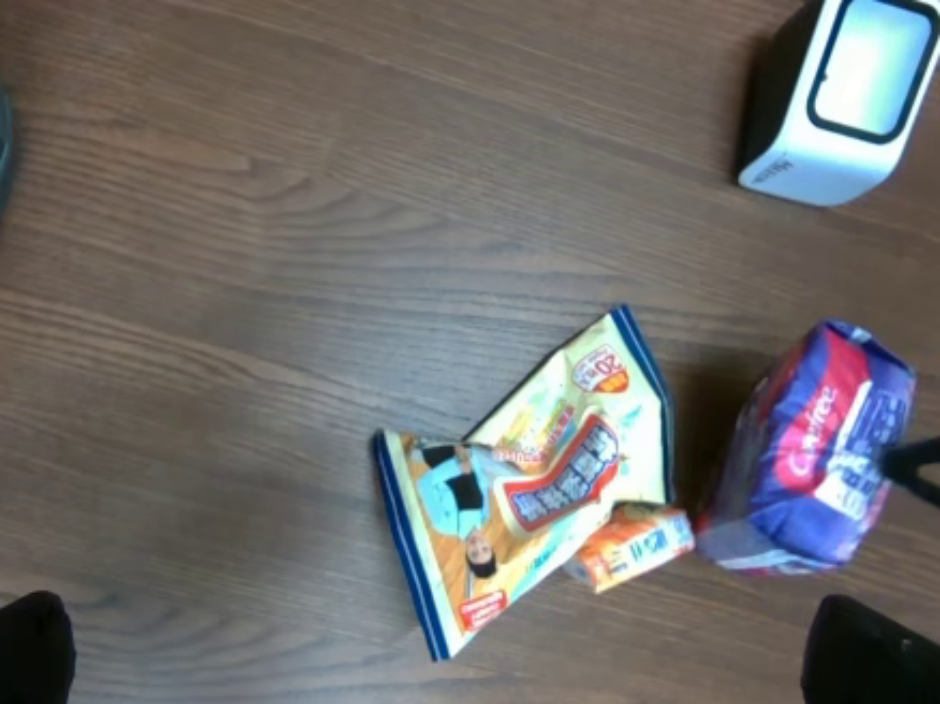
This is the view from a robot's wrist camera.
Prompt: If this image had been mistakenly mirrored left-to-right, on which side of the red-and-purple pack would the yellow packet at [498, 496] appear, left or right?
Response: Right

Prompt: With the photo rotated by two full turns, is the red-and-purple pack to the left or right of the yellow packet at [498, 496]?
Response: Right

